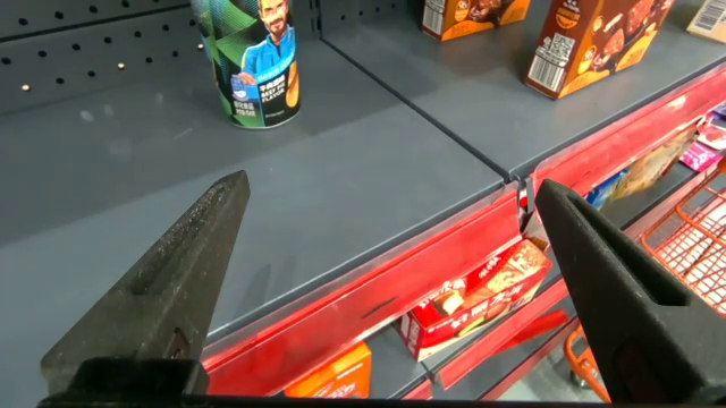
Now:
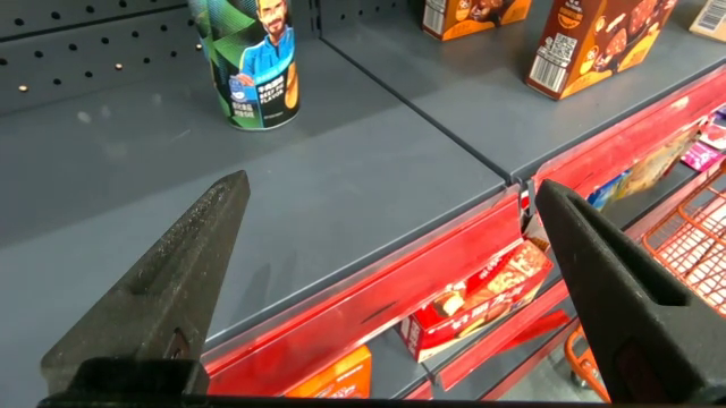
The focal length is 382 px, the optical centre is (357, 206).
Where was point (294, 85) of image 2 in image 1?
[295, 84]
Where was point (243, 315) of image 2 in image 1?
[245, 310]
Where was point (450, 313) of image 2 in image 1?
[450, 312]
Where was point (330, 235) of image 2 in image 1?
[331, 231]
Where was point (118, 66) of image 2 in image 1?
[120, 65]
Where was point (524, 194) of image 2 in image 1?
[523, 192]
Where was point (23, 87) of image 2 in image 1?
[25, 87]
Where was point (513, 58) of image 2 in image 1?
[511, 58]
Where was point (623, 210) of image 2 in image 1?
[622, 209]
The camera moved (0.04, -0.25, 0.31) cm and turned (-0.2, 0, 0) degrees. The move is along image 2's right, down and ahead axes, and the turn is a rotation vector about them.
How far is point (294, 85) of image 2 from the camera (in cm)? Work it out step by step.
Same point in image 1: (295, 84)
Lens distortion: small
Without the rotation = (295, 84) rotated by (0.2, 0, 0) degrees = (295, 83)
Disparity in y = 83 - 85 = -2 px, too small to triangulate
Depth ≈ 29.7 cm
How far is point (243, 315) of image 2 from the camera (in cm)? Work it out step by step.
Same point in image 1: (245, 310)
Lens distortion: small
Without the rotation = (245, 310) rotated by (0.2, 0, 0) degrees = (245, 309)
Disparity in y = 309 - 315 = -6 px, too small to triangulate
Depth ≈ 19.5 cm
